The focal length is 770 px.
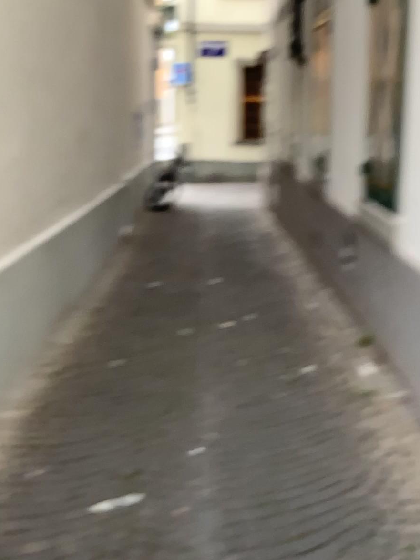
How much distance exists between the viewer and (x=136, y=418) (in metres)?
3.86

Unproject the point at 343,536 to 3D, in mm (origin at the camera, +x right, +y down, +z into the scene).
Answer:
(480, 922, 2737)

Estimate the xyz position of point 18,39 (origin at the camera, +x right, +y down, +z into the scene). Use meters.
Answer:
(-1.02, -1.28, 4.22)

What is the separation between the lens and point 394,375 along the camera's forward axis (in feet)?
14.5

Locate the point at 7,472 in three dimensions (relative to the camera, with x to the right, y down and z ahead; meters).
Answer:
(-0.83, 0.79, 3.20)

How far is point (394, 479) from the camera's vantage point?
10.3 ft

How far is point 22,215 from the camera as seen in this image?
14.4 feet

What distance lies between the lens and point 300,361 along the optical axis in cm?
474

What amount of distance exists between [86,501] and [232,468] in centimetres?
66

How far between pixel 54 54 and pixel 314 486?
3325 millimetres

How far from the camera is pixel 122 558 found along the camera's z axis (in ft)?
8.60

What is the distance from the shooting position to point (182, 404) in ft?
13.4

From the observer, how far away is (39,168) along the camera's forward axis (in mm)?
4779

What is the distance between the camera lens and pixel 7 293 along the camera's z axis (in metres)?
4.03
